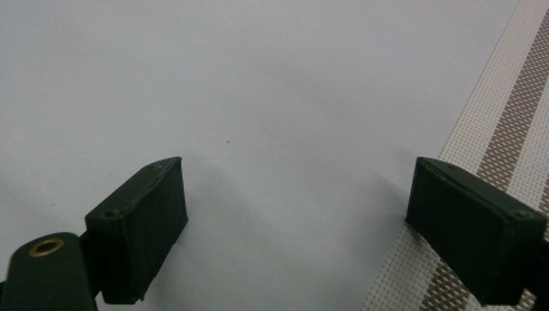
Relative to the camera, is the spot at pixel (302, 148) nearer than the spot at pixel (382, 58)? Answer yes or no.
yes
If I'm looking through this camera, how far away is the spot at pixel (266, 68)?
13.6cm
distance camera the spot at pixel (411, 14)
15.6cm
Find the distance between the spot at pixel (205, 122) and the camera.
12.0cm
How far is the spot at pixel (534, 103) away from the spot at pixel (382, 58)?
7.0cm
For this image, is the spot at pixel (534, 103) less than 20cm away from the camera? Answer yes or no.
yes
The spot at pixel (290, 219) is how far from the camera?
10.1cm
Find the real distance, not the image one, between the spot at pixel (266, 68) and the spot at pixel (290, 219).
7.4cm
